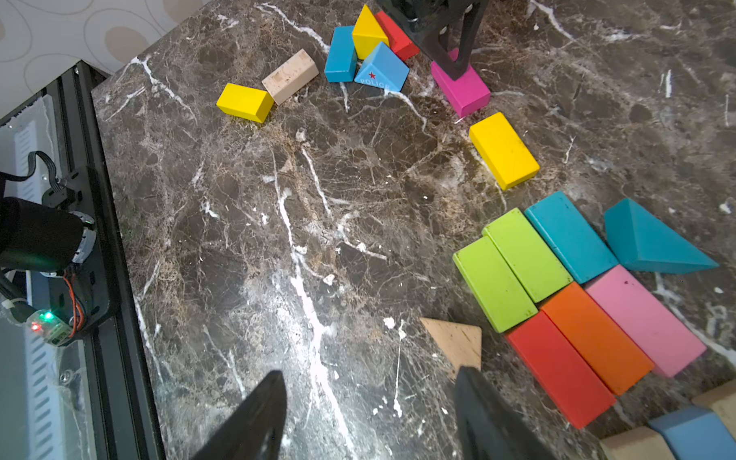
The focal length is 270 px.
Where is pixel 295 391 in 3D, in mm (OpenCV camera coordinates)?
(-59, 123, 224)

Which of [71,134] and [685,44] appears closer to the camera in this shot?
[685,44]

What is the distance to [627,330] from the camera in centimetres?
17.2

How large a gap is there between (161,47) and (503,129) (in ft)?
1.58

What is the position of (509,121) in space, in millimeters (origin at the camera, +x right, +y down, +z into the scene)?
(128, -92, 245)

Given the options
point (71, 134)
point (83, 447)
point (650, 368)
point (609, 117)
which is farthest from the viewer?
point (71, 134)

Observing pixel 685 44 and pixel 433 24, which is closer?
pixel 433 24

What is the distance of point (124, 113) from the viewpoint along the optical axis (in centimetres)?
37.9

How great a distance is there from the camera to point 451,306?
0.21 metres

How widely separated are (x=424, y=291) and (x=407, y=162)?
113mm

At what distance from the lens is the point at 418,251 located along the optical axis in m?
0.23

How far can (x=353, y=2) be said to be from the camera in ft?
1.10

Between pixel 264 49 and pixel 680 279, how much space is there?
45.6cm

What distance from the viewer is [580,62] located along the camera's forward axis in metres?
0.24

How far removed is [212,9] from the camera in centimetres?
39.8

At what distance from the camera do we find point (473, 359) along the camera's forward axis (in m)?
0.17

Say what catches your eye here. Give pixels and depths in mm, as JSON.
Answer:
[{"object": "yellow brick", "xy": [245, 102], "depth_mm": 307}, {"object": "bare-wood wedge", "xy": [456, 340], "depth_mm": 180}, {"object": "wood brick", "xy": [291, 76], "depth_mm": 303}, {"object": "blue wedge", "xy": [381, 69], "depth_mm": 269}, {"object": "teal wedge", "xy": [650, 242], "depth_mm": 169}, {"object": "yellow wedge", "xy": [366, 31], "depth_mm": 275}]

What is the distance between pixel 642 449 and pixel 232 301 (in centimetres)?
30.9
